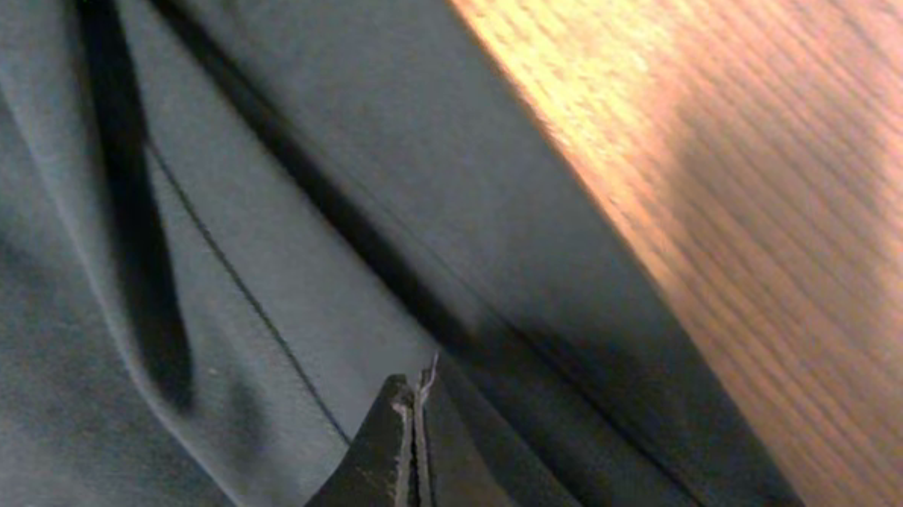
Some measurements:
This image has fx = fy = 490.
<question>I'm aiming for the dark fabric @ (260, 202): left or right from here?</question>
<answer>Left.</answer>
<question>Range to the dark fabric @ (260, 202) (centimetres)?</question>
<answer>12.8 cm.</answer>
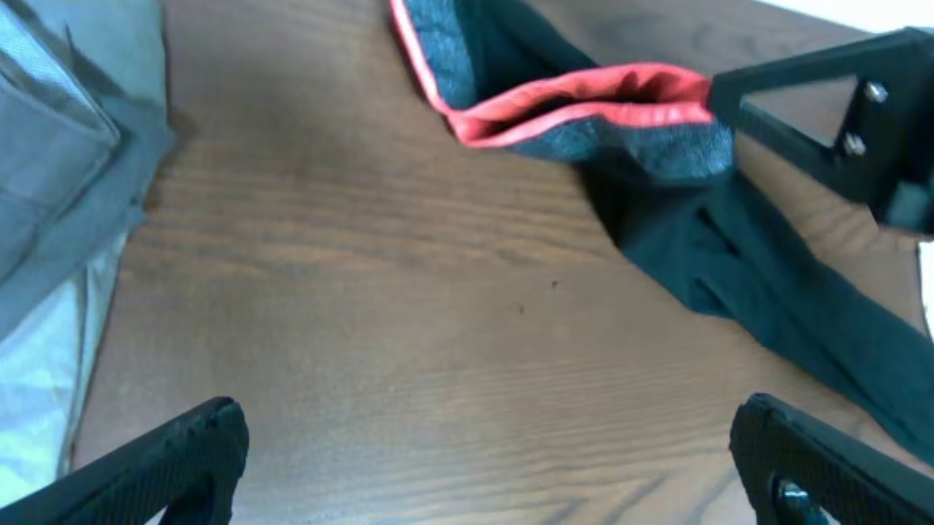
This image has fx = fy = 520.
<question>I'm aiming for the dark fabric @ (695, 224): left or right from here?</question>
<answer>Right.</answer>
<question>Range to the dark fabric @ (695, 224) (centimetres)?</question>
<answer>49.6 cm.</answer>
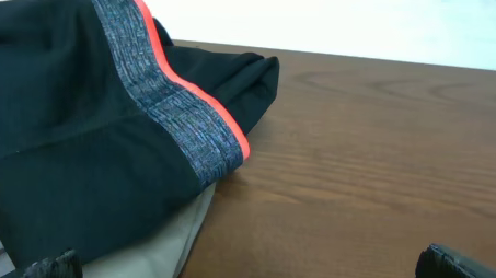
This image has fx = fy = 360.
<question>I'm aiming for the dark fabric @ (81, 172): left or right from here?</question>
<answer>Left.</answer>
<question>Range to the dark fabric @ (81, 172) (centimetres)?</question>
<answer>19.2 cm.</answer>
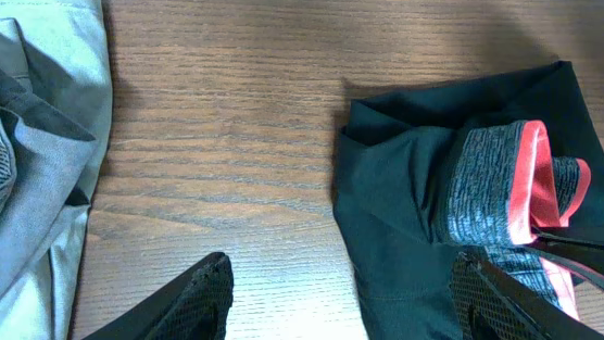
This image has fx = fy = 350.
<question>I'm aiming for the dark fabric @ (402, 137): left or right from here?</question>
<answer>Right.</answer>
<question>Range to the dark fabric @ (402, 137) (centimetres)?</question>
<answer>24.4 cm.</answer>
